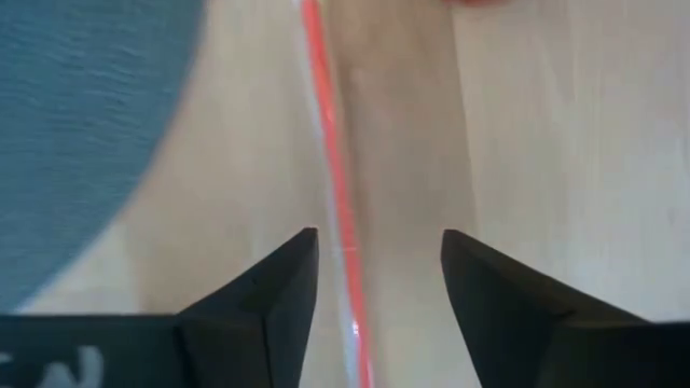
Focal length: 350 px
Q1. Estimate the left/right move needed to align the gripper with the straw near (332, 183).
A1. 16 millimeters to the left

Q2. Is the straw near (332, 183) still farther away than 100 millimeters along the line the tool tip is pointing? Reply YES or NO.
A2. NO

